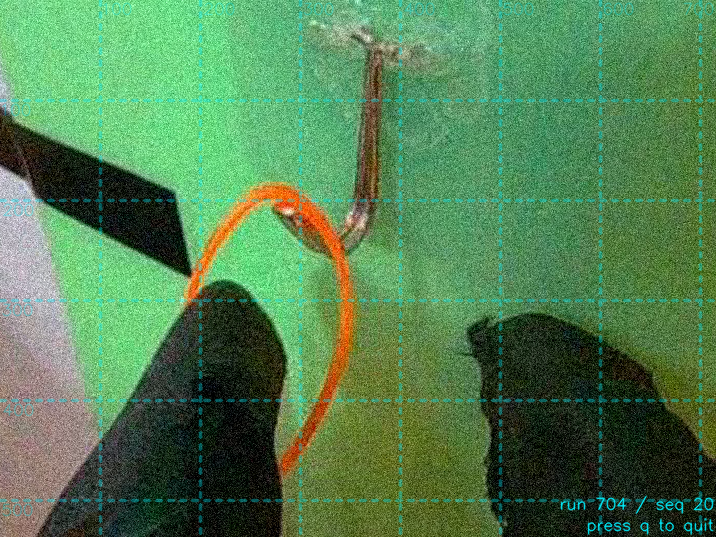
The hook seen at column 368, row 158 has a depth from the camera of 4.0 inches.
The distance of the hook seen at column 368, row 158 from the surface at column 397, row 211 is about 0.3 inches.
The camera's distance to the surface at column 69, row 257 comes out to 7.1 inches.
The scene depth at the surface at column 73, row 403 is 8.8 inches.
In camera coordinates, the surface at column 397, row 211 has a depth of 4.2 inches.
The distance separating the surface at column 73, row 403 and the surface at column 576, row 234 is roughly 6.8 inches.
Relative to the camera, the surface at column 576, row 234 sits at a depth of 3.6 inches.
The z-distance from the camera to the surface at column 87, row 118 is 5.7 inches.
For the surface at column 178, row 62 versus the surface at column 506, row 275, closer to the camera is the surface at column 506, row 275.
